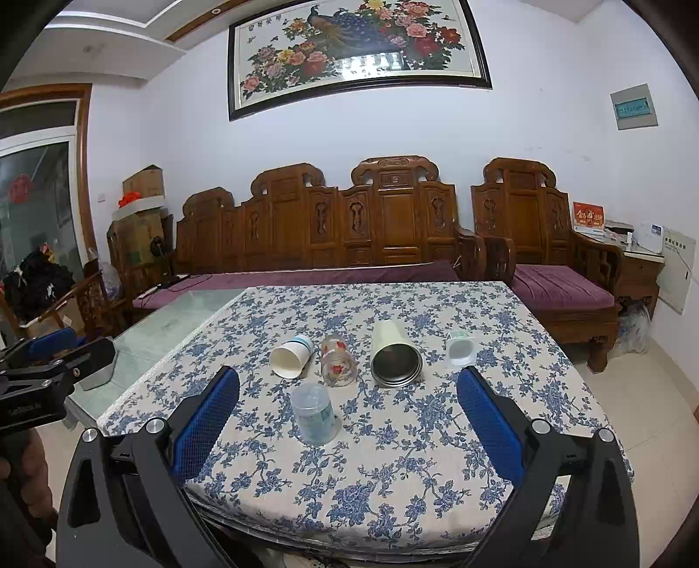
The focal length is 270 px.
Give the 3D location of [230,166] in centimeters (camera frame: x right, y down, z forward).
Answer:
(-86.4, -94.5, 168.7)

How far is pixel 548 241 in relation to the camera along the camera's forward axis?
129.6 cm

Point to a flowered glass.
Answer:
(337, 359)

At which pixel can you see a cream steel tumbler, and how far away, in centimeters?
(395, 353), 47.7 centimeters

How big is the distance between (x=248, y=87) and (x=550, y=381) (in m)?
2.261

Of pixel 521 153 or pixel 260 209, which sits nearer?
pixel 521 153

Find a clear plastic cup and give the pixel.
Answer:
(312, 413)

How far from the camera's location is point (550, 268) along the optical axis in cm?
120.5

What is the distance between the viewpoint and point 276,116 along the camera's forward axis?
1.497 meters

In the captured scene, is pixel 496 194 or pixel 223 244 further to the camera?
pixel 223 244

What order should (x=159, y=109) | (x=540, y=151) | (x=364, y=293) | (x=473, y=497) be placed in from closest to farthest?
(x=473, y=497) → (x=364, y=293) → (x=540, y=151) → (x=159, y=109)

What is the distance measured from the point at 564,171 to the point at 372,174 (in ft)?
4.315

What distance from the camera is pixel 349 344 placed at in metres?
0.613

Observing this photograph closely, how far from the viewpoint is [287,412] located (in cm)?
42.4

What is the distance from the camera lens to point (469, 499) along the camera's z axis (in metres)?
0.233

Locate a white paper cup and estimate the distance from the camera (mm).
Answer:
[290,355], 495 mm

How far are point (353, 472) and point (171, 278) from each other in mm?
2019

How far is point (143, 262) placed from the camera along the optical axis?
161.9 centimetres

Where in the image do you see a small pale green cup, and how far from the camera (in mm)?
[460, 348], 476 mm

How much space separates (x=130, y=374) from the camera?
524 mm

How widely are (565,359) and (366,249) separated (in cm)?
127.9

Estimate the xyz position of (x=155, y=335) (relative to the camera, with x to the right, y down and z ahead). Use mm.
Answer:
(-648, 137, 730)
